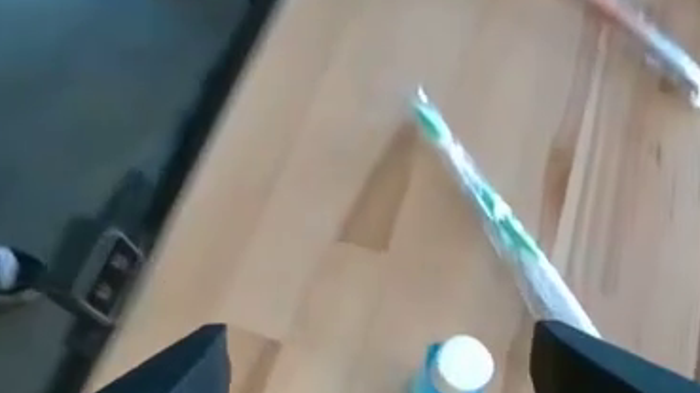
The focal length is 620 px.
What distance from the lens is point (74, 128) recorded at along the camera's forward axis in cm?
140.6

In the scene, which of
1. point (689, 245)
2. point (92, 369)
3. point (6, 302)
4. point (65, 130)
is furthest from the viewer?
point (65, 130)

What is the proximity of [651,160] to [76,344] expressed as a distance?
14.42 inches

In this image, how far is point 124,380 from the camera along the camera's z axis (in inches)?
3.05

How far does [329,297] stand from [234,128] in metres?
0.134

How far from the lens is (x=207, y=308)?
351 millimetres

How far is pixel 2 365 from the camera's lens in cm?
119.5

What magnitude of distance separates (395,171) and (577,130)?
12.3cm

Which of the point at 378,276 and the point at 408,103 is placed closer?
the point at 378,276

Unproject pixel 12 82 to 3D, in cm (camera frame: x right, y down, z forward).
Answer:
(-81.1, -27.2, 146.3)

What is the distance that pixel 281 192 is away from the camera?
386 millimetres

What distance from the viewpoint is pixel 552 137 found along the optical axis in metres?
0.404

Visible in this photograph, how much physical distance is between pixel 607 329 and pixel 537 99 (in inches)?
6.24

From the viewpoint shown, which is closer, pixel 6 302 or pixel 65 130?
pixel 6 302

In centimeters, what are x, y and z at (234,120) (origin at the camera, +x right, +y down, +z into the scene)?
(-7.7, -5.0, 41.2)

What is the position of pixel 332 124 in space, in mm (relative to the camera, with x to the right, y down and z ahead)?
(-12, -47, 410)

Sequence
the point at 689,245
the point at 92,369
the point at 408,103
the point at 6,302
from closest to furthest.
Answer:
1. the point at 92,369
2. the point at 689,245
3. the point at 408,103
4. the point at 6,302

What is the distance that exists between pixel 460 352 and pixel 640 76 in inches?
10.79

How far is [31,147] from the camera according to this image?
1.381 meters

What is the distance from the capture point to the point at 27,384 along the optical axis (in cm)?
117.7

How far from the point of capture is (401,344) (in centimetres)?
34.1

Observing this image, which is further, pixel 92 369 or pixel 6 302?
pixel 6 302

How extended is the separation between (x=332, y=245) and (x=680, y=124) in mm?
241
